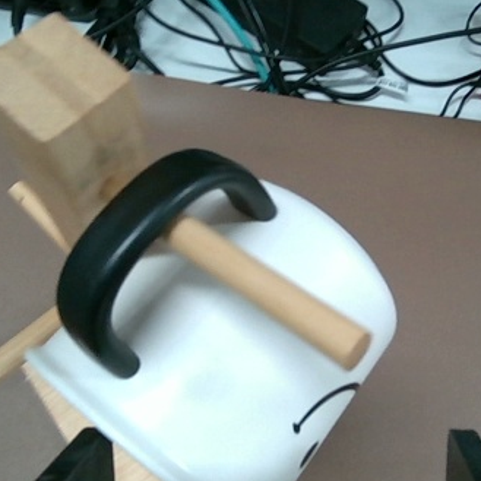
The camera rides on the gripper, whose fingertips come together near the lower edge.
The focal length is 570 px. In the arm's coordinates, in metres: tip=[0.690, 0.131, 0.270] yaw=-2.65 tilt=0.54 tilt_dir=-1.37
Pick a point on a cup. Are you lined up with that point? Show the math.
Cup: pixel (237, 385)
Going straight down, the gripper lands at: (280, 460)
Error right in the image: about -0.014 m
Error up in the image: about 0.019 m
Image right, in the arm's axes = (cos(yaw), sin(yaw)) = (cos(-2.65), sin(-2.65)) = (-0.882, -0.472)
Image up, in the arm's axes = (-sin(yaw), cos(yaw)) = (0.472, -0.882)
Move = error right * image right + error up * image up = -0.014 * (-0.882, -0.472) + 0.019 * (0.472, -0.882) = (0.021, -0.010) m
Target = tip + move = (0.690, 0.131) + (0.021, -0.010) = (0.711, 0.121) m
Length of the move = sqrt(0.021^2 + (-0.010)^2) = 0.023 m
Lined up (within 0.02 m)? 0.023 >= 0.02, so no
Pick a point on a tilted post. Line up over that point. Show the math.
Tilted post: pixel (63, 108)
Going straight down, the gripper lands at: (280, 460)
Error right in the image: about -0.054 m
Error up in the image: about 0.065 m
Image right, in the arm's axes = (cos(yaw), sin(yaw)) = (cos(-2.65), sin(-2.65)) = (-0.882, -0.472)
Image up, in the arm's axes = (-sin(yaw), cos(yaw)) = (0.472, -0.882)
Move = error right * image right + error up * image up = -0.054 * (-0.882, -0.472) + 0.065 * (0.472, -0.882) = (0.078, -0.032) m
Target = tip + move = (0.690, 0.131) + (0.078, -0.032) = (0.768, 0.099) m
Length of the move = sqrt(0.078^2 + (-0.032)^2) = 0.084 m
Lined up before moving (within 0.02 m)? 0.084 >= 0.02, so no
